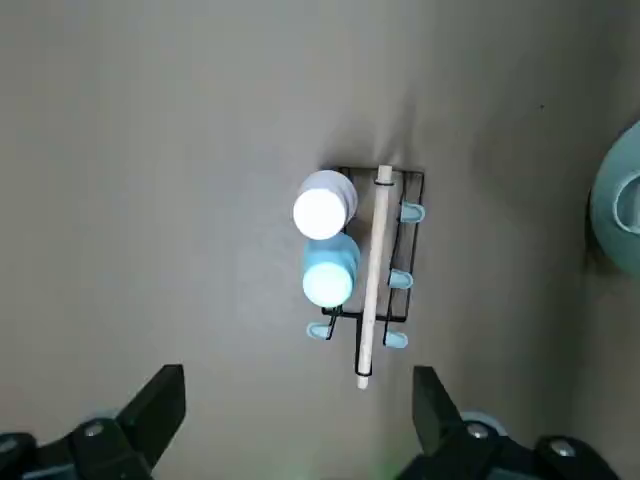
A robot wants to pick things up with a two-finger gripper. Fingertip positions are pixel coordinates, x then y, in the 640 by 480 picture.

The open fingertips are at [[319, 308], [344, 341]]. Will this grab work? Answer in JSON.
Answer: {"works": false, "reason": "blocked"}

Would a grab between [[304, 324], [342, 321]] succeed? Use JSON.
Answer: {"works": true}

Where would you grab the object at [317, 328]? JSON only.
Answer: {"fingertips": [[317, 342], [331, 301]]}

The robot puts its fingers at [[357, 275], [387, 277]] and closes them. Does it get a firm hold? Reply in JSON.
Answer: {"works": true}

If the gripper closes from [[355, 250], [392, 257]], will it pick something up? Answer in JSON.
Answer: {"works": true}

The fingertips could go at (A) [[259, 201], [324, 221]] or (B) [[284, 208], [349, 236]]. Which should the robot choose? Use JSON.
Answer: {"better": "B", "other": "finger_hits_object"}

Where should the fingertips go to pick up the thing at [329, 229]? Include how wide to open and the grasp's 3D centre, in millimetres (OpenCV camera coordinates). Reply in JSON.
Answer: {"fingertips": [[289, 194], [356, 214]], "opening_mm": 78, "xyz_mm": [1, -47, 439]}

